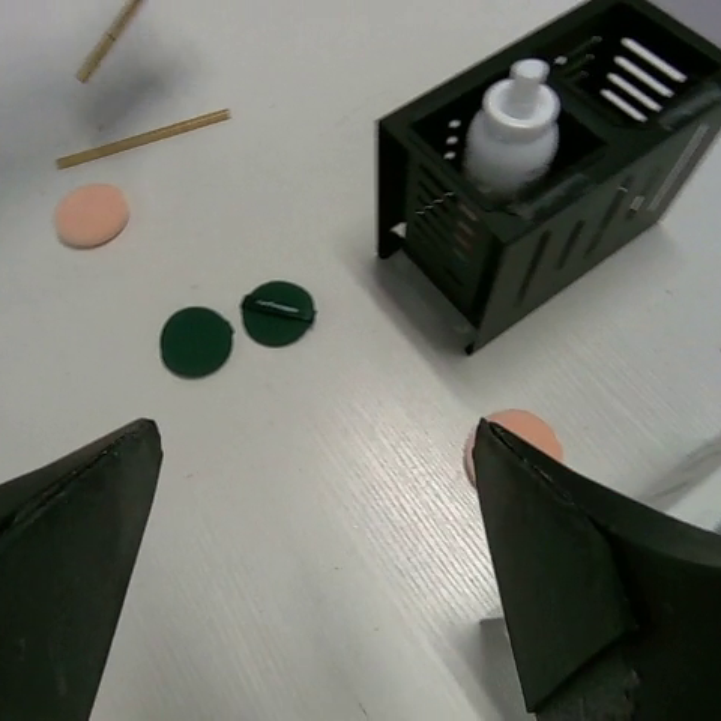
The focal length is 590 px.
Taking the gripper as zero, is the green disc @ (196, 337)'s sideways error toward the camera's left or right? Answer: Left.
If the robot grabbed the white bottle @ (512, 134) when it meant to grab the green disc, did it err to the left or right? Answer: Right.
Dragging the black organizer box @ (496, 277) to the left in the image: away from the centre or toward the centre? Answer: Toward the centre.
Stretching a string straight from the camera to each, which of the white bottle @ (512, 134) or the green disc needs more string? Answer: The green disc.
